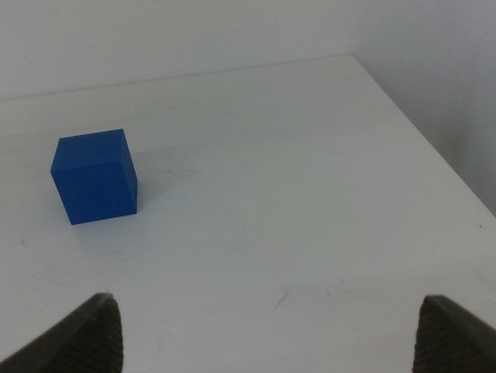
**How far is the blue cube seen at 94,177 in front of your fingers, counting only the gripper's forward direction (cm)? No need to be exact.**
Counting only the direction the gripper points, the blue cube seen at 94,177 is ahead of the jaw tips by 24 cm.

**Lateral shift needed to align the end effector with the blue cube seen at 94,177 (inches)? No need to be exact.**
Laterally, the blue cube seen at 94,177 lies away from the gripper tips by 5 in left.

